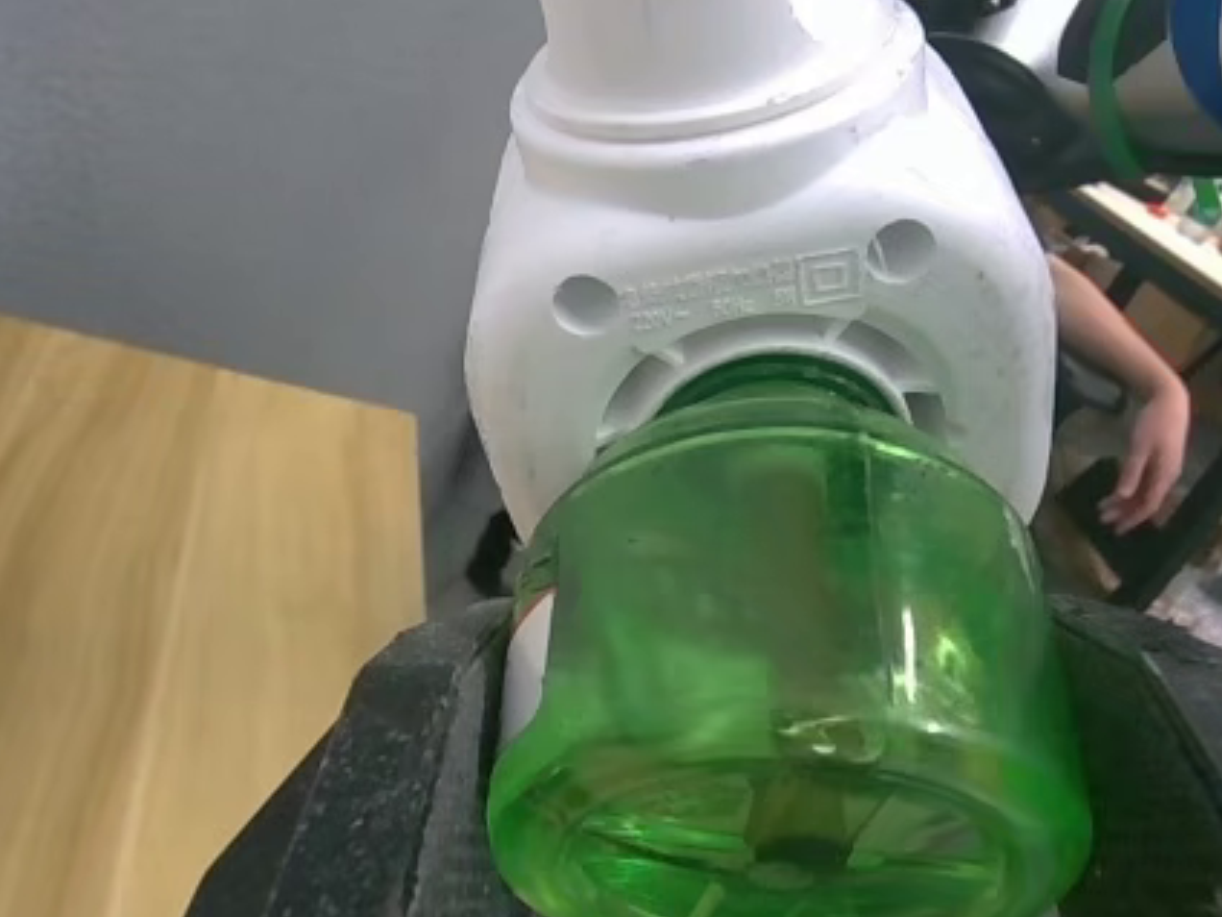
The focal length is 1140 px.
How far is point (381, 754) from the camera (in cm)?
6.9
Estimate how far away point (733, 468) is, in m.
0.082
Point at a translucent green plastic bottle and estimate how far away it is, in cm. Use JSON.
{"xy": [794, 756], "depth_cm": 6.8}
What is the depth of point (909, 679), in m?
0.071
